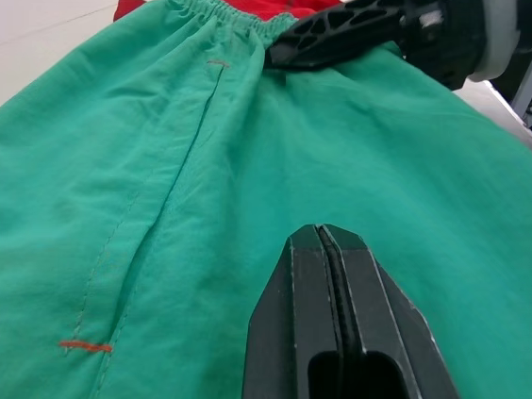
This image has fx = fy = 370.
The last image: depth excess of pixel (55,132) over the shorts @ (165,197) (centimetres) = 3.2
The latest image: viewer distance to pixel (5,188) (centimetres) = 11.6
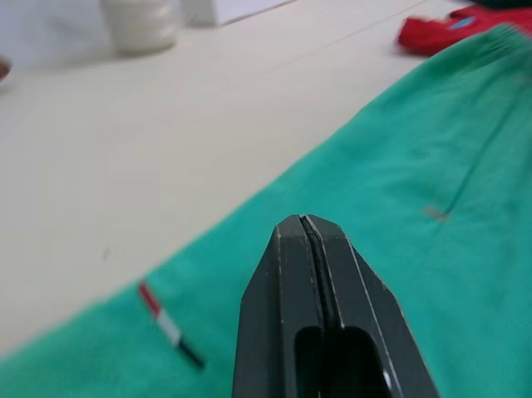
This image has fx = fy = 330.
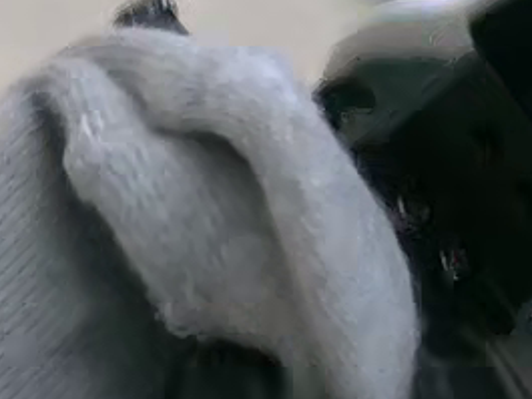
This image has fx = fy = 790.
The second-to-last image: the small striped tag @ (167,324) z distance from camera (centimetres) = 10.1
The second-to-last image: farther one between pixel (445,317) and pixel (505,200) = pixel (505,200)
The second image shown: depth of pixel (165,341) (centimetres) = 9.8
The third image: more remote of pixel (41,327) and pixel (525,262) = pixel (525,262)
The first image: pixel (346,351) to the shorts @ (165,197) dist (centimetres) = 7.1
